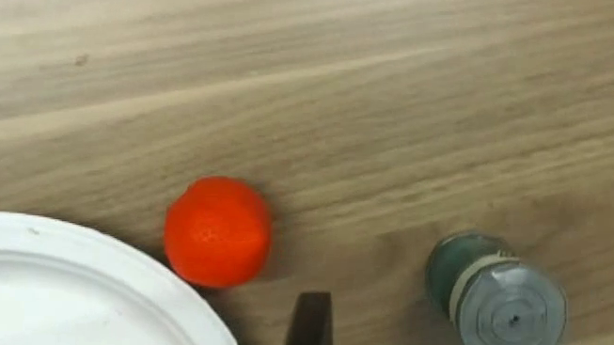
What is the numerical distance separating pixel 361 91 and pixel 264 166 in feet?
0.18

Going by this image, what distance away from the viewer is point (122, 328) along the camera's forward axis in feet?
1.04

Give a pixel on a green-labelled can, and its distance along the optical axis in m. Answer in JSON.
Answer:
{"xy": [500, 302], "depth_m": 0.255}

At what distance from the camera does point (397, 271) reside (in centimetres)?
31.9

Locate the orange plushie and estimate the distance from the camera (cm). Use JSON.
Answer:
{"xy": [217, 231], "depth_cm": 27.1}

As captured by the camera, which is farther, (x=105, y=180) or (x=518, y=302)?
(x=105, y=180)

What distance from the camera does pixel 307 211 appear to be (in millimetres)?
315

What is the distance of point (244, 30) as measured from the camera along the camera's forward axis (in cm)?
30.5

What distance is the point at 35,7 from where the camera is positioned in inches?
11.92

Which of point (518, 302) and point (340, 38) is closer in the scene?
point (518, 302)

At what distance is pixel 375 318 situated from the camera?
1.056 feet

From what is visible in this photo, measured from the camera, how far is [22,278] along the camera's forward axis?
311 millimetres

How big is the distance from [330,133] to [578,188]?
0.12 meters

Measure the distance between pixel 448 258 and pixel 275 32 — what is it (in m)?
0.12

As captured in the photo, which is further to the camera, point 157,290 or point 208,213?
point 157,290

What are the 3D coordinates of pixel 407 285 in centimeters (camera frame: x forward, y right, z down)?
(32.0, 4.8, 5.3)

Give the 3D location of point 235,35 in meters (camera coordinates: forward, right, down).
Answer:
(0.305, -0.030, -0.058)

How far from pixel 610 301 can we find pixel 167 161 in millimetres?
221

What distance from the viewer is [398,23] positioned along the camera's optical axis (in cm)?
30.6
